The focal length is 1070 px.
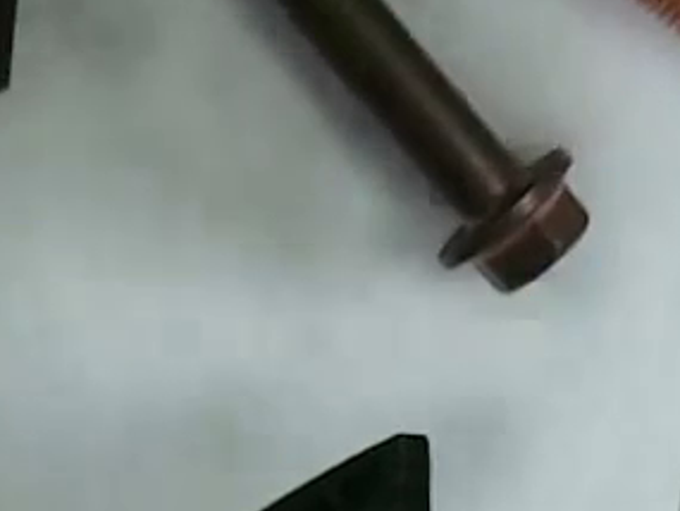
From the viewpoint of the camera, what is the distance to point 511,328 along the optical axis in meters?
0.143

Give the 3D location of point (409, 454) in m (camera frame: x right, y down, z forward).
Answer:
(0.008, 0.024, 0.127)

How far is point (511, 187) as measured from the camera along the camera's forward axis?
123mm

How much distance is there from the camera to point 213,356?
0.150 m

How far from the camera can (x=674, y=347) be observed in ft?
0.461

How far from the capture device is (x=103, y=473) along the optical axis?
158 mm

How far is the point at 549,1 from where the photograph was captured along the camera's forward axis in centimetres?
13.0

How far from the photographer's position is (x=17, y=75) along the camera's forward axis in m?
0.142

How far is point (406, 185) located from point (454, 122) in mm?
18

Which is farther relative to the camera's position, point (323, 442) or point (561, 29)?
point (323, 442)

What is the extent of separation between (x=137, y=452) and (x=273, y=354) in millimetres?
25

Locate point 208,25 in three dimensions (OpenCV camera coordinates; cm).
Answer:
(-1.6, -2.8, 13.7)

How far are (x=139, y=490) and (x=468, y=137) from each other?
0.073 metres

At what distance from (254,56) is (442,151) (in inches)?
1.12

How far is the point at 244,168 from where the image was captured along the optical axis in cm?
14.2

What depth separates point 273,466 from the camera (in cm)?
15.4

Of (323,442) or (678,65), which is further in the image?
(323,442)

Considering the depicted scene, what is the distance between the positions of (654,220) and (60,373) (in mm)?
83

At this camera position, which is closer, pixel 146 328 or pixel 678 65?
pixel 678 65

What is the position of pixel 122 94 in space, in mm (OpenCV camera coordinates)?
(-27, -20, 141)

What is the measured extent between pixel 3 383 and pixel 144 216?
0.106 ft
